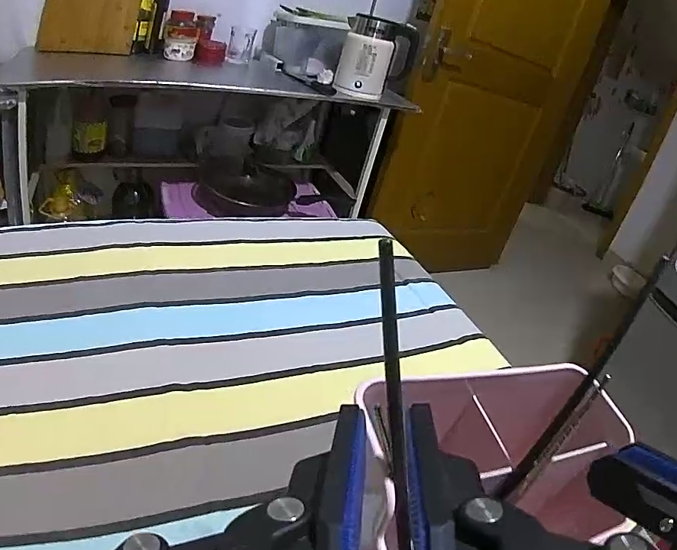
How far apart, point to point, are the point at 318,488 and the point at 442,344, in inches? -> 15.7 inches
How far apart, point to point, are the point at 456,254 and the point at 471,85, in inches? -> 31.2 inches
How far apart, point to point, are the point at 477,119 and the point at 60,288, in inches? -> 61.5 inches
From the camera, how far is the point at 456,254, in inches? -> 80.6 inches
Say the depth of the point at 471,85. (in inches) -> 59.7 inches
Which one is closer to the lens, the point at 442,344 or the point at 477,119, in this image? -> the point at 442,344
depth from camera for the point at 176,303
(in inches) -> 16.8 inches
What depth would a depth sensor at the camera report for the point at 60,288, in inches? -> 15.7 inches
